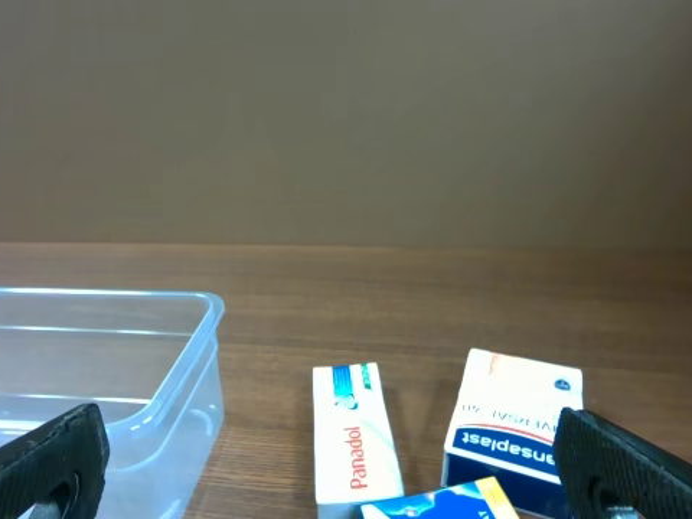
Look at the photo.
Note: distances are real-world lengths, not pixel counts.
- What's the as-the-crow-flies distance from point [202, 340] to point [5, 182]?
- 0.561 m.
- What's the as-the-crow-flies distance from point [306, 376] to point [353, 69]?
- 0.352 m.
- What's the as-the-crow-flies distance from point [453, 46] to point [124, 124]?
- 0.414 m.
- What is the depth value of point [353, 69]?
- 0.540 m.
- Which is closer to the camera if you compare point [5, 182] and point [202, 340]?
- Point [202, 340].
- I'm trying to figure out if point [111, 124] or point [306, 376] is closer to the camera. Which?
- Point [306, 376].
